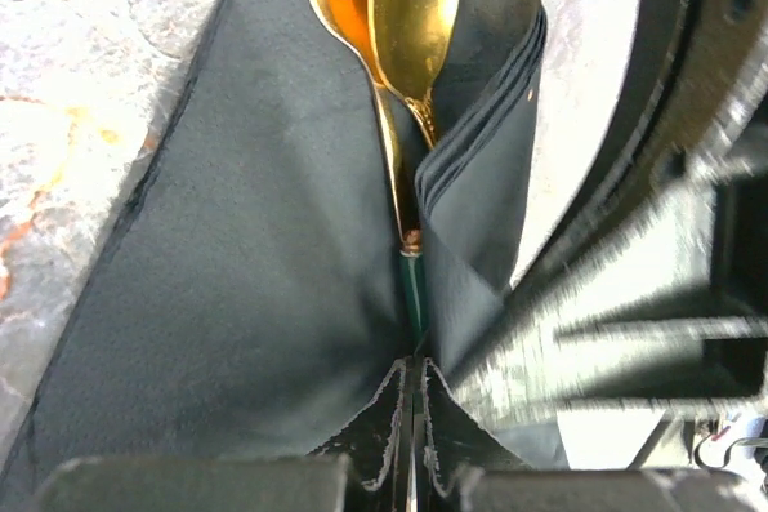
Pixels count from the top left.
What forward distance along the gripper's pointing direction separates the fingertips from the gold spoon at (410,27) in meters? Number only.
0.055
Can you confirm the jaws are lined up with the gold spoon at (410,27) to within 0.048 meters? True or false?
false
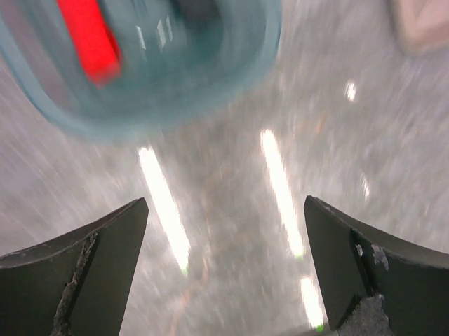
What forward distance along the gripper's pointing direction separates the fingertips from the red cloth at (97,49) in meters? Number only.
0.211
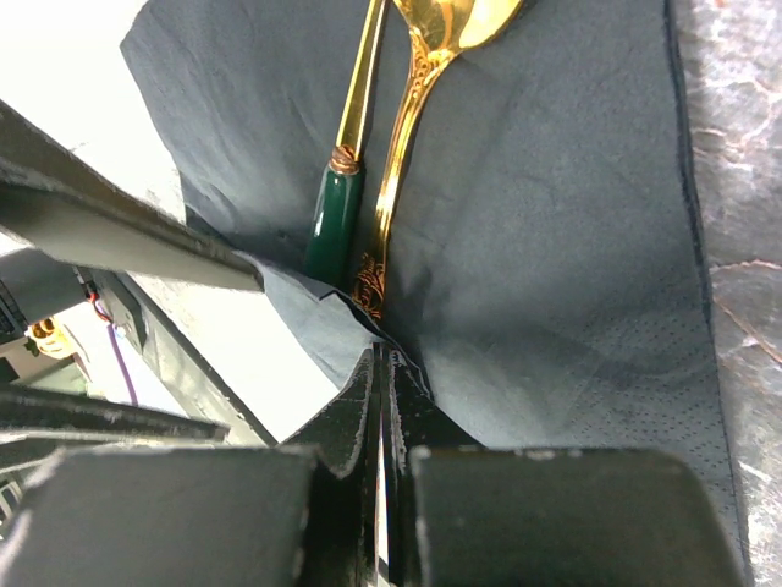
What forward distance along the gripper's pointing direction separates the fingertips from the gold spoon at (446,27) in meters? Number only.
0.018
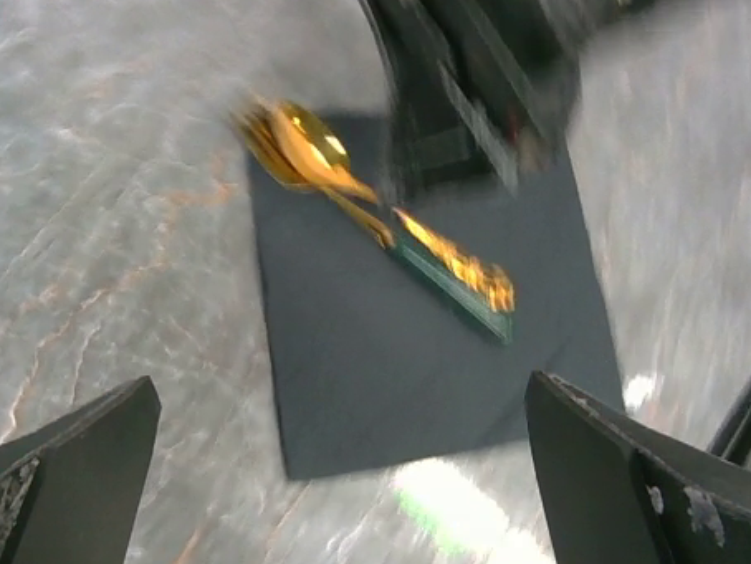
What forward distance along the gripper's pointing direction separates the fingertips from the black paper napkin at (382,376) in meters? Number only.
0.106
